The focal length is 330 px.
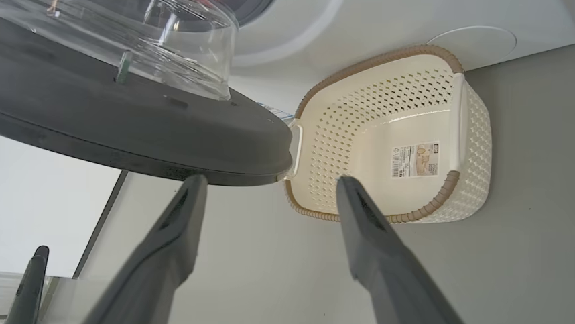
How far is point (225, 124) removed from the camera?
18.9cm

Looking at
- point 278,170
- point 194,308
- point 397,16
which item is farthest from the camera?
point 194,308

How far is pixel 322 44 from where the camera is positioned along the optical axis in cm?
44.9

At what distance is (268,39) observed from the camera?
18.96 inches

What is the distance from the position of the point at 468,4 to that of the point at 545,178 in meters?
0.219

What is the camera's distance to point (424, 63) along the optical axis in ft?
1.382

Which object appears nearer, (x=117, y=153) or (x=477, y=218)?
(x=117, y=153)

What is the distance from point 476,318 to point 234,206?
0.615m

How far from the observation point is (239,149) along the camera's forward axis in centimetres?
19.7

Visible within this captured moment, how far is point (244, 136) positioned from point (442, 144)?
1.260 feet

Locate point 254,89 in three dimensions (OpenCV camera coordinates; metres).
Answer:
(-0.065, -0.143, 0.638)

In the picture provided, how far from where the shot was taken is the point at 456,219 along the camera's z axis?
422mm

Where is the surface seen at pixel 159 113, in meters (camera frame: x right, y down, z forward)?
(-0.065, -0.024, 0.160)

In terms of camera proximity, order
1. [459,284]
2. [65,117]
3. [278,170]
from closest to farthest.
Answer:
[65,117] → [278,170] → [459,284]

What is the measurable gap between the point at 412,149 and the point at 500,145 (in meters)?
0.120

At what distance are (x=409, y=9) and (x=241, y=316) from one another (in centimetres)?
69.6

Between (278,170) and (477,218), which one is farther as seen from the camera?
(477,218)

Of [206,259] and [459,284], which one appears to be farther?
[206,259]

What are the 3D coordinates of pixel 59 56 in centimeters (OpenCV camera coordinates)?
(-10.9, -5.0, 14.4)

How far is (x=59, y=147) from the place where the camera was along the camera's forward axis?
0.137 m

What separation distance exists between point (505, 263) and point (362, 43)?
31.5cm

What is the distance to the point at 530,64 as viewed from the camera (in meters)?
0.430

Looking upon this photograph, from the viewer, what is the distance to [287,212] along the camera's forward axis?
728 millimetres
